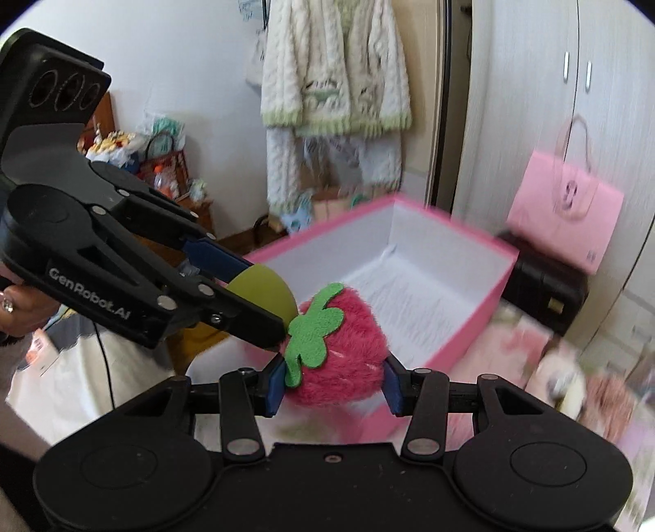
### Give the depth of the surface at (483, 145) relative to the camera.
33.0 in

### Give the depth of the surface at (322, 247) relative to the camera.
14.9 in

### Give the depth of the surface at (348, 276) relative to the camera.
17.6 in

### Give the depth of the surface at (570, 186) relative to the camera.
24.5 in

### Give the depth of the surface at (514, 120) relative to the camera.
28.0 in

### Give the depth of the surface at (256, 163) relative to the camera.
58.9 in

